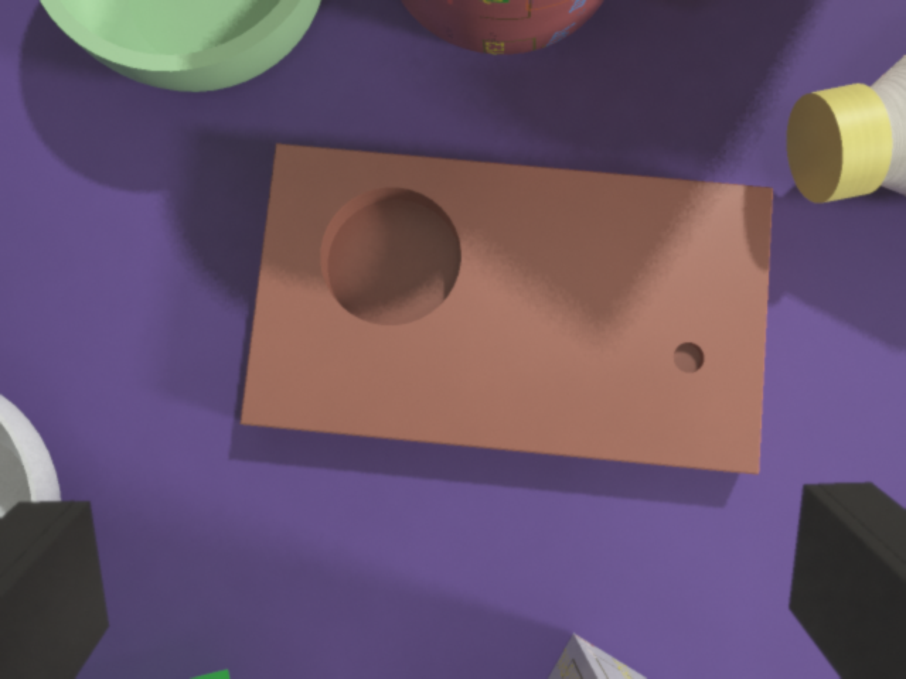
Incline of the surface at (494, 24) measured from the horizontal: 83 deg
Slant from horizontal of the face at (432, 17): 82 deg
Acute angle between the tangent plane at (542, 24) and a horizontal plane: 83 deg
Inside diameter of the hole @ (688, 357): 0.9 cm
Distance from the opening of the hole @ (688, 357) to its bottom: 0.4 cm
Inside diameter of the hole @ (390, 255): 4.2 cm
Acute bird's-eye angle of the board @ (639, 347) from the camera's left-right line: 5 deg
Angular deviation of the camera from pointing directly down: 7 deg
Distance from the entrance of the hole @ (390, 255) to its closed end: 1.2 cm
